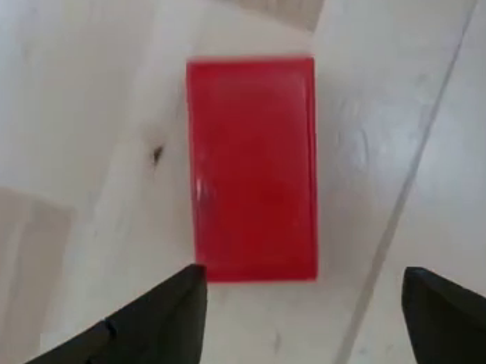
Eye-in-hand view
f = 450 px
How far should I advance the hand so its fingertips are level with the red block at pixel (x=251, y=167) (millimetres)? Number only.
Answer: 23
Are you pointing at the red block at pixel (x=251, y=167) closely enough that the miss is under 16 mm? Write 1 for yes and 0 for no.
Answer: 0
